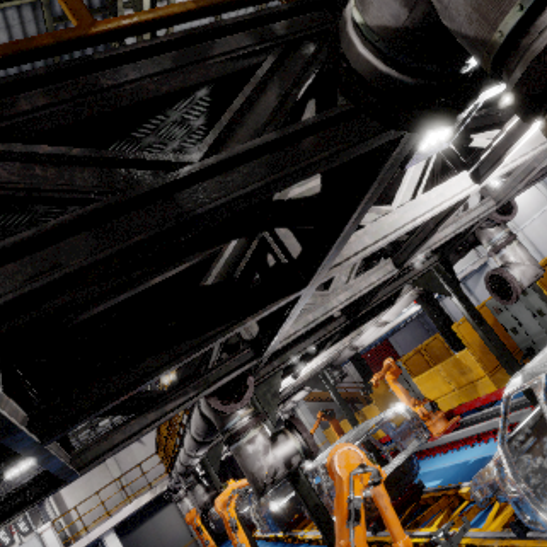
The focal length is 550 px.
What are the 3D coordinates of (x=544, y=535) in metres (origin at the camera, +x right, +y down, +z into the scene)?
(2.85, 2.71, 5.70)

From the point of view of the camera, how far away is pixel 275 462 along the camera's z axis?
22.2 ft

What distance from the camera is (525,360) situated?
15811mm

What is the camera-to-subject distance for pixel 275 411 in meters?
7.89

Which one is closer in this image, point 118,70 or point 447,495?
point 118,70

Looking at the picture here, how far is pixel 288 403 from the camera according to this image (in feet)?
66.9

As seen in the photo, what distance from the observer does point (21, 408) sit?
3518 millimetres

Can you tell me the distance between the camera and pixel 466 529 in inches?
232

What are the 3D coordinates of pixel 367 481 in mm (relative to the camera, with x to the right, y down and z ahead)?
(993, 2085, 5747)

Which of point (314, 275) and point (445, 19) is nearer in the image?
point (445, 19)

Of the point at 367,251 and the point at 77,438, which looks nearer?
the point at 367,251

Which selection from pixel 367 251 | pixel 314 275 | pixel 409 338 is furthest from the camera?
pixel 409 338

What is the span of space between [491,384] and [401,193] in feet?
41.4

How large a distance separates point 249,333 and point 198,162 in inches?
164

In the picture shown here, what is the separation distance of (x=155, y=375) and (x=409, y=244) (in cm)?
366

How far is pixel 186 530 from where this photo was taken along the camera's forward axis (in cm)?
3089

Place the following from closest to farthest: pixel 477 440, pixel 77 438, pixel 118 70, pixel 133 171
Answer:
pixel 133 171 < pixel 118 70 < pixel 477 440 < pixel 77 438

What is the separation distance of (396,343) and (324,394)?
29.4 feet

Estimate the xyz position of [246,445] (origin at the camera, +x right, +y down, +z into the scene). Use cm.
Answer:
(-27, 199, 679)

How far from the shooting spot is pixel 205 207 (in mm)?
1926

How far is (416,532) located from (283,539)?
1004cm

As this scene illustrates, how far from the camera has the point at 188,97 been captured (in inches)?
105

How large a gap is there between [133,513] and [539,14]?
1207 inches
